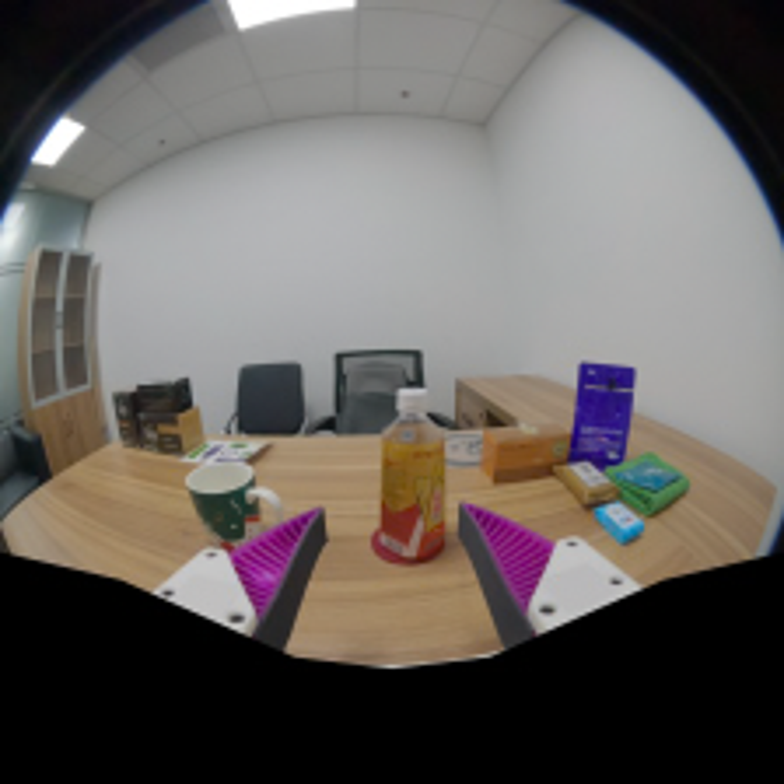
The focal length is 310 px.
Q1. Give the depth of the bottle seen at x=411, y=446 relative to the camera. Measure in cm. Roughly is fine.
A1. About 27 cm

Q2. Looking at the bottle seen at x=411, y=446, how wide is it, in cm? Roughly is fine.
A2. About 6 cm

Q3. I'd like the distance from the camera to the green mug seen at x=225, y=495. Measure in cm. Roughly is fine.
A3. About 27 cm

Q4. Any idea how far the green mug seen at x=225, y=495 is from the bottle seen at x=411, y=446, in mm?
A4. About 200 mm

